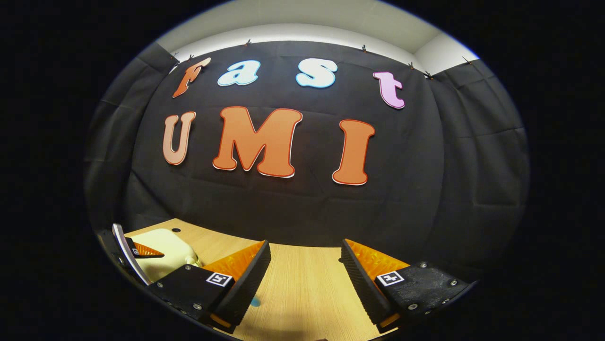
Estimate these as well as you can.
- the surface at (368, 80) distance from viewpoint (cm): 57
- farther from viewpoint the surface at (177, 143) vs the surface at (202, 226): surface at (202, 226)
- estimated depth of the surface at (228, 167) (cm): 57
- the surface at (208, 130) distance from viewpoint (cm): 55
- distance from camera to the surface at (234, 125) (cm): 55
